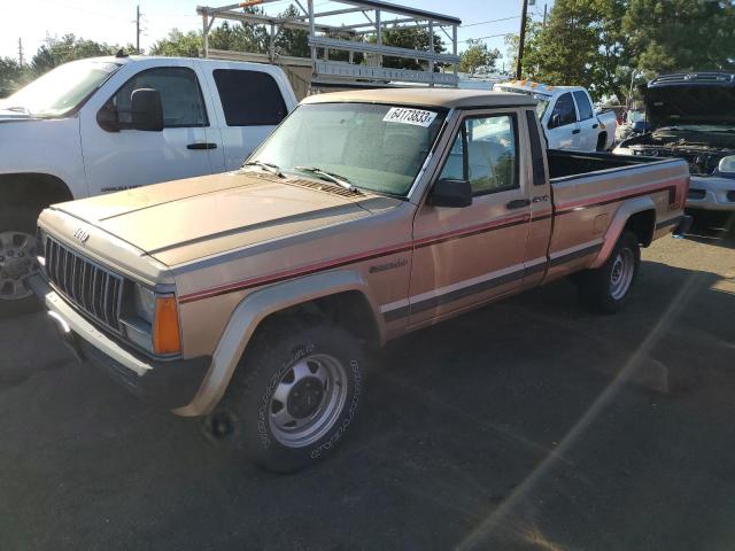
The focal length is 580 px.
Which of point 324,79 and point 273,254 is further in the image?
point 324,79

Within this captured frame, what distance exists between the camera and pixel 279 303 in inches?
104

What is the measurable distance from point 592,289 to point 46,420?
433cm

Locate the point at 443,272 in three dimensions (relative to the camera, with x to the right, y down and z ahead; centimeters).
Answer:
(46, -2, 350)

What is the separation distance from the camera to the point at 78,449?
3135 mm

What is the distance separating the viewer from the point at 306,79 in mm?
9727

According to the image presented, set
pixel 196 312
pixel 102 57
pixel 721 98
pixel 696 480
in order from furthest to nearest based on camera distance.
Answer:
pixel 721 98, pixel 102 57, pixel 696 480, pixel 196 312

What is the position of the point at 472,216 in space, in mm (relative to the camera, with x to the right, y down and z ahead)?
(646, -363, 3578)

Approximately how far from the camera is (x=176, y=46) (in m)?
50.8

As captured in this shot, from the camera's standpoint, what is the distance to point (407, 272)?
3273 millimetres

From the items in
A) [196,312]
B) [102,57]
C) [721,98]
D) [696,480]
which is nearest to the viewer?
[196,312]

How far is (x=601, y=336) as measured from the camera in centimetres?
485

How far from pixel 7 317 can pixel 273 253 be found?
3.20 m

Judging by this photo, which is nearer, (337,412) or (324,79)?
(337,412)

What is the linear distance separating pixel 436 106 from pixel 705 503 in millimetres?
2578

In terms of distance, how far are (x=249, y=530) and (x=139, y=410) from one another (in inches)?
51.4

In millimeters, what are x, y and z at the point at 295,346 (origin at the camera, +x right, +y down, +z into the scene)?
(-345, 339, 2799)

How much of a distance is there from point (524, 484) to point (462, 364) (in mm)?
1398

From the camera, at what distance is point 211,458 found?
3.11 meters

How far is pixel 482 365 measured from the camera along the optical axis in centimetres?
430

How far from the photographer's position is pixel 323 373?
3104mm

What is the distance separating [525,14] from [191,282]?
2860 centimetres
